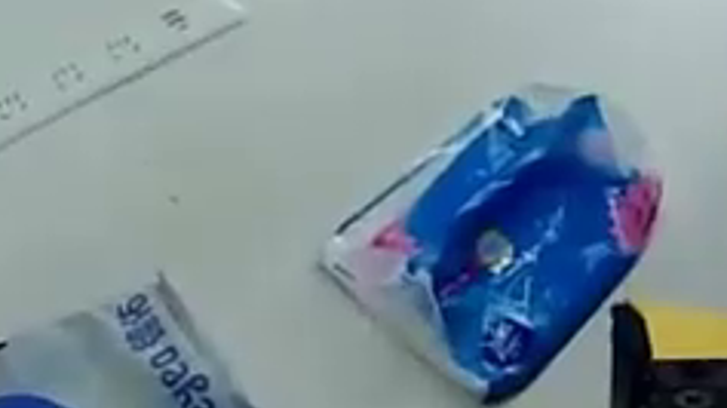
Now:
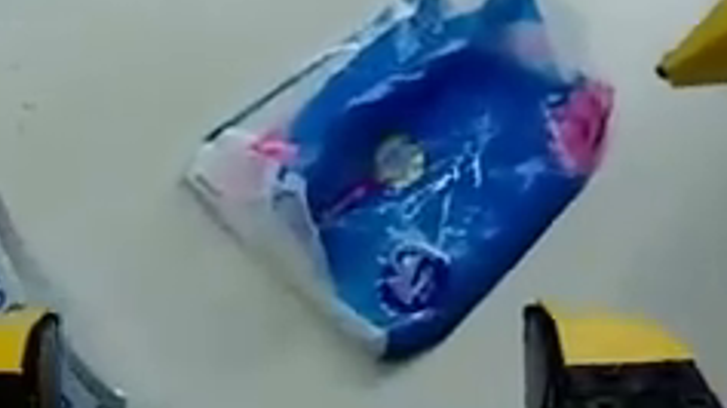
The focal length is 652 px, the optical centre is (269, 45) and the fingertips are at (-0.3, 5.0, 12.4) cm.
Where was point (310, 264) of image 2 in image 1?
[432, 334]
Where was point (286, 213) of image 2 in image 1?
[413, 296]
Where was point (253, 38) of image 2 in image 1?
[357, 133]
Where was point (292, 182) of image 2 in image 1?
[421, 275]
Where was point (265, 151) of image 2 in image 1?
[389, 244]
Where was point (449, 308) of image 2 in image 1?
[532, 363]
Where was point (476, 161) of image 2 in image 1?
[553, 246]
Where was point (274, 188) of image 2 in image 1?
[403, 278]
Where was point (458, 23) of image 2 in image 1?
[538, 129]
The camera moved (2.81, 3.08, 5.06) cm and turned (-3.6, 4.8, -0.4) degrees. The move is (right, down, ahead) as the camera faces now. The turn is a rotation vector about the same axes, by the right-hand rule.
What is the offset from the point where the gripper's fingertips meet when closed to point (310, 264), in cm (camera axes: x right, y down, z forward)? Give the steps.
Same point in image 1: (432, 334)
Lens distortion: too large to triangulate
Estimated depth ≈ 17.8 cm
Right of the camera ≈ 1.2 cm
Down from the camera ≈ 6.2 cm
Offset = (right, down, depth) - fingertips = (1.2, 6.2, 17.8) - (-0.3, 5.0, 12.4) = (1.5, 1.2, 5.4) cm
Between the fingers? no
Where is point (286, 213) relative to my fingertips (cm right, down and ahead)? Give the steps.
Same point in image 1: (413, 296)
Lens distortion: too large to triangulate
Estimated depth ≈ 18.0 cm
Right of the camera ≈ 0.5 cm
Down from the camera ≈ 4.8 cm
Offset = (right, down, depth) - fingertips = (0.5, 4.8, 18.0) - (-0.3, 5.0, 12.4) = (0.8, -0.2, 5.6) cm
Between the fingers? no
